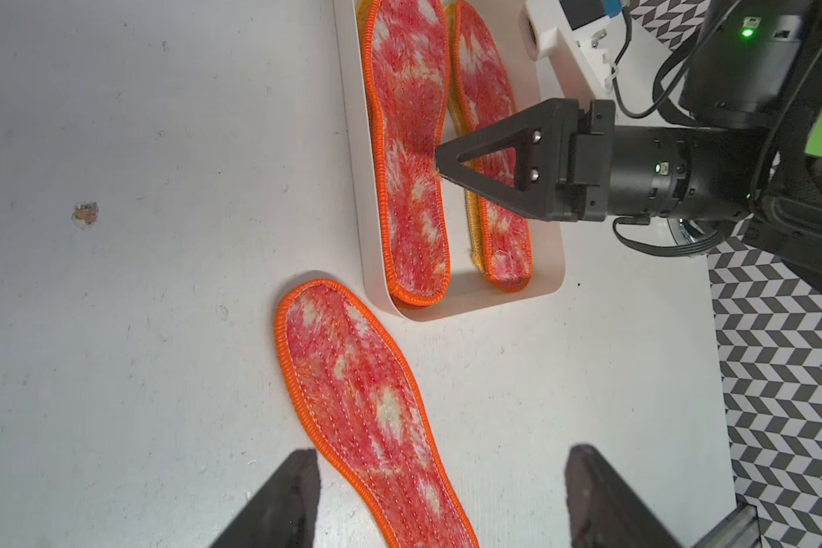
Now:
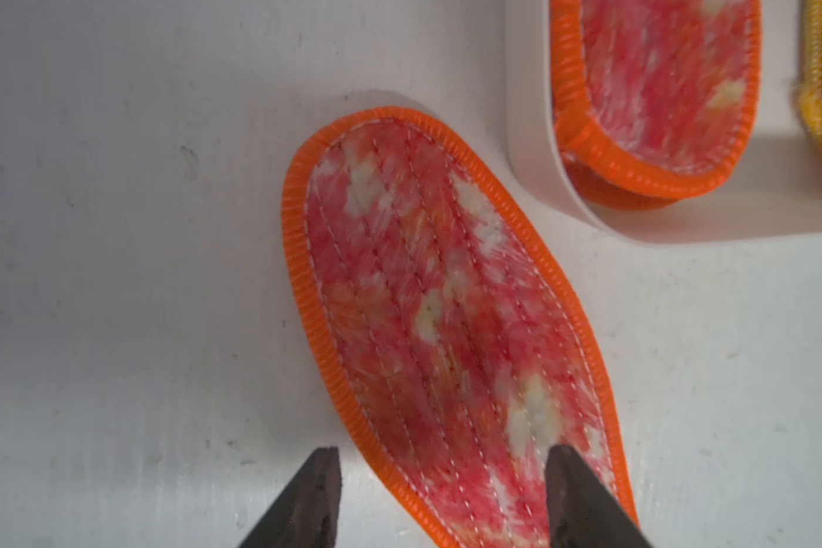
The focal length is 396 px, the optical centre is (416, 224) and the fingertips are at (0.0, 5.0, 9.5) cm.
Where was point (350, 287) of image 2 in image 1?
[305, 359]
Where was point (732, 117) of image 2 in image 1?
[442, 275]
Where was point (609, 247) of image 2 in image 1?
[409, 326]
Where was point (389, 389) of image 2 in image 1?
[325, 405]
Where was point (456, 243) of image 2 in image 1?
[348, 333]
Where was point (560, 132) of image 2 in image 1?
[386, 284]
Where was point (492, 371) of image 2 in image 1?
[368, 389]
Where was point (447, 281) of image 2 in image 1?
[346, 350]
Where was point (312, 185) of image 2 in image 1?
[288, 316]
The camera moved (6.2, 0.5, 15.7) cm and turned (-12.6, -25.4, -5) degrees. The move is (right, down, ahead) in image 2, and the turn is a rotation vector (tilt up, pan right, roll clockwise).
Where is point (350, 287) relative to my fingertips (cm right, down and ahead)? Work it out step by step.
Same point in image 1: (305, 359)
Lens distortion: small
Corrected for the turn = (305, 359) rotated by (12.6, 25.4, 5) degrees = (479, 262)
Disparity in x = 479 - 350 = 129 px
Pixels from centre = 479 - 416 = 63 px
Depth = (focal length * move right - pixels from centre * move ahead) / disparity = (396 * 6.2 - 63 * 15.7) / 129 = (2455.2 - 989.1) / 129 = 1466.1 / 129 = 11.4 cm
Right of the camera = (x - centre x) * depth / focal length = (350 - 416) * 11.4 / 396 = -1.9 cm
Down from the camera = (y - centre y) * depth / focal length = (287 - 224) * 11.4 / 396 = 1.8 cm
Offset = (right, down, depth) - fingertips = (-1.9, 1.8, 11.4) - (0.0, 5.0, 9.5) = (-1.9, -3.2, 1.9) cm
Would the fingertips close on that exact spot? no
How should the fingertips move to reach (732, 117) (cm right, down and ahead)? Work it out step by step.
Same point in image 1: (442, 275)
Lens distortion: small
Corrected for the turn = (442, 275) rotated by (12.6, 25.4, 5) degrees = (635, 198)
Disparity in x = 635 - 732 = -97 px
Pixels from centre = 635 - 416 = 219 px
Depth = (focal length * move right - pixels from centre * move ahead) / disparity = (396 * 6.2 - 219 * 15.7) / (-97) = (2455.2 - 3438.3) / (-97) = -983.1 / (-97) = 10.1 cm
Right of the camera = (x - centre x) * depth / focal length = (732 - 416) * 10.1 / 396 = 8.1 cm
Down from the camera = (y - centre y) * depth / focal length = (117 - 224) * 10.1 / 396 = -2.7 cm
Offset = (right, down, depth) - fingertips = (8.1, -2.7, 10.1) - (0.0, 5.0, 9.5) = (8.1, -7.7, 0.6) cm
Would the fingertips close on that exact spot? no
